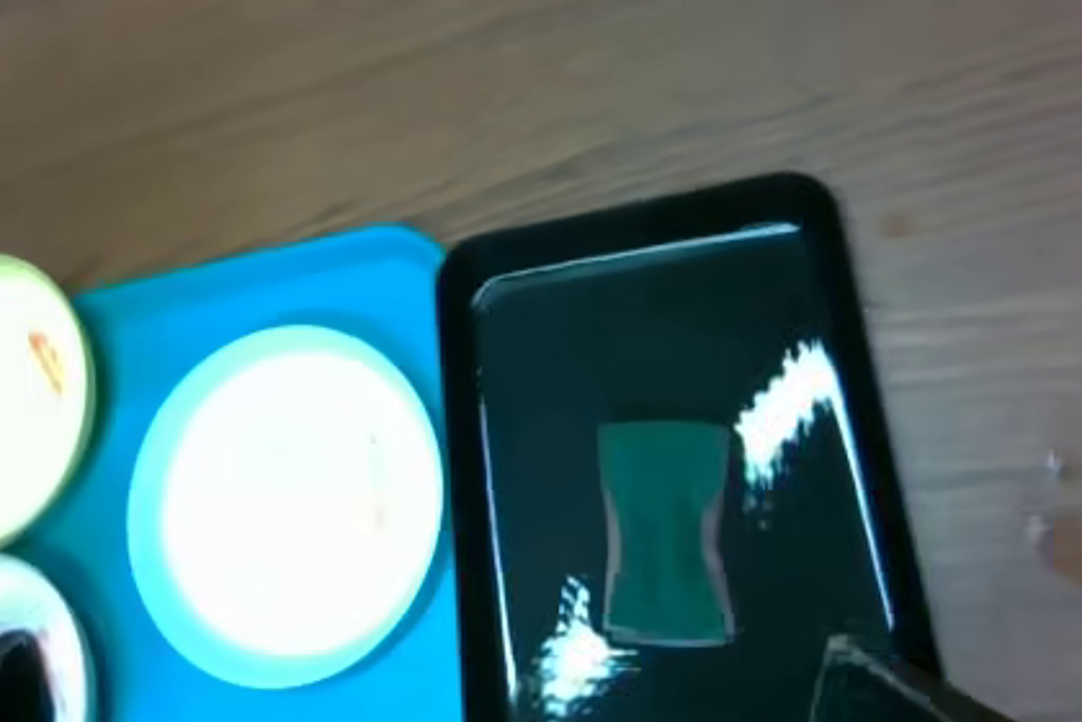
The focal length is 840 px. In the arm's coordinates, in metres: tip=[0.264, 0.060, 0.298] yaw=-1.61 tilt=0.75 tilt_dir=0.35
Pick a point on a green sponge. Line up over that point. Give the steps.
Green sponge: pixel (668, 457)
Spot straight below the gripper: (654, 614)
Gap right in the picture ≈ 0.009 m
Gap up in the picture ≈ 0.067 m
Picture right, in the arm's axes = (cos(yaw), sin(yaw)) = (cos(-1.61), sin(-1.61)) = (-0.039, -0.999)
Picture up, in the arm's axes = (-sin(yaw), cos(yaw)) = (0.999, -0.039)
Move = gap right × picture right + gap up × picture up = 0.009 × (-0.039, -0.999) + 0.067 × (0.999, -0.039) = (0.067, -0.012) m
Goal = tip + move = (0.264, 0.060) + (0.067, -0.012) = (0.331, 0.048) m
Distance to move = √(0.067² + (-0.012)²) = 0.068 m
Lined up before the move (within 0.02 m)? 0.068 ≥ 0.02, so no
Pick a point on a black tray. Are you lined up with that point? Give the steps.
Black tray: pixel (668, 308)
Spot straight below the gripper: (654, 614)
Gap right in the picture ≈ 0.012 m
Gap up in the picture ≈ 0.144 m
Picture right, in the arm's axes = (cos(yaw), sin(yaw)) = (cos(-1.61), sin(-1.61)) = (-0.039, -0.999)
Picture up, in the arm's axes = (-sin(yaw), cos(yaw)) = (0.999, -0.039)
Move = gap right × picture right + gap up × picture up = 0.012 × (-0.039, -0.999) + 0.144 × (0.999, -0.039) = (0.143, -0.018) m
Goal = tip + move = (0.264, 0.060) + (0.143, -0.018) = (0.407, 0.042) m
Distance to move = √(0.143² + (-0.018)²) = 0.144 m
Lined up (within 0.02 m)? 0.144 ≥ 0.02, so no
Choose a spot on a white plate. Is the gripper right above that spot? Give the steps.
White plate: pixel (284, 506)
Spot straight below the gripper: (654, 614)
Gap right in the picture ≈ -0.193 m
Gap up in the picture ≈ 0.053 m
Picture right, in the arm's axes = (cos(yaw), sin(yaw)) = (cos(-1.61), sin(-1.61)) = (-0.039, -0.999)
Picture up, in the arm's axes = (-sin(yaw), cos(yaw)) = (0.999, -0.039)
Move = gap right × picture right + gap up × picture up = -0.193 × (-0.039, -0.999) + 0.053 × (0.999, -0.039) = (0.060, 0.191) m
Goal = tip + move = (0.264, 0.060) + (0.060, 0.191) = (0.324, 0.251) m
Distance to move = √(0.060² + 0.191²) = 0.200 m
Lined up (within 0.02 m)? 0.200 ≥ 0.02, so no
